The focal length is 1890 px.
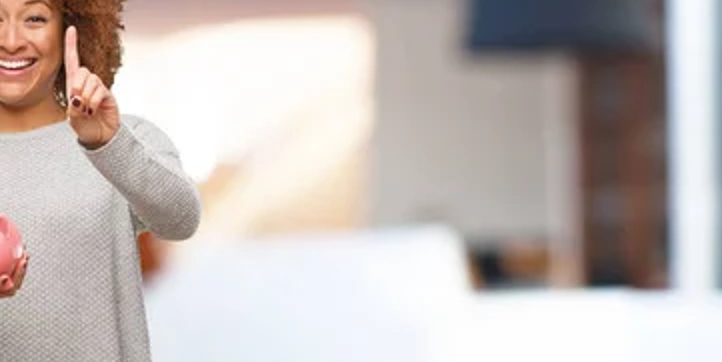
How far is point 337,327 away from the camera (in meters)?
8.19

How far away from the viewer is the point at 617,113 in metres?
14.8

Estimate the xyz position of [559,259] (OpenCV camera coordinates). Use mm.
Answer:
(1531, 603, 14671)

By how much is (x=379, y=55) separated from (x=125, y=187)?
13953mm

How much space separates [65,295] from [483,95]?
14.3m

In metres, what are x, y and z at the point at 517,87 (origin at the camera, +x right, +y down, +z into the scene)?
(1.21, -0.73, 14.73)

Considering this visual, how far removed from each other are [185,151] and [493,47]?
3743 millimetres

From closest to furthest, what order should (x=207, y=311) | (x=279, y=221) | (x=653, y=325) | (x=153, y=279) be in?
(x=653, y=325), (x=207, y=311), (x=153, y=279), (x=279, y=221)

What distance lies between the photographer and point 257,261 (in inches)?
342

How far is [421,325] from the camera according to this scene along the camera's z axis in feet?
25.1

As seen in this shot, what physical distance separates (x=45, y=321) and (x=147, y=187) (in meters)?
0.03

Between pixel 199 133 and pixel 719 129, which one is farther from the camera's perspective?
pixel 719 129

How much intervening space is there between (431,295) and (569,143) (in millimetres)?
7469

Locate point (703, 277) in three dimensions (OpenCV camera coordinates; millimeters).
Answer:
(728, 205, 4051)

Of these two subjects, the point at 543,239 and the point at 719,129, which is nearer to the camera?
the point at 719,129

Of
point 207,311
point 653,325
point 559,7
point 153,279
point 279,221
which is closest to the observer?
point 559,7

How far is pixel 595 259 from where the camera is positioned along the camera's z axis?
14563 mm

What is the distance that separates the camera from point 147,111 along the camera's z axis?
328 millimetres

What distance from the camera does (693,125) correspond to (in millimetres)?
4019

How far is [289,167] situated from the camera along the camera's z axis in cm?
1481

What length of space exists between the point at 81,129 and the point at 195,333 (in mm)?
8946

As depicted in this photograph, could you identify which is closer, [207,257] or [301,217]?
[207,257]

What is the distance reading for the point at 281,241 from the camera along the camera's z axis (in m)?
8.55
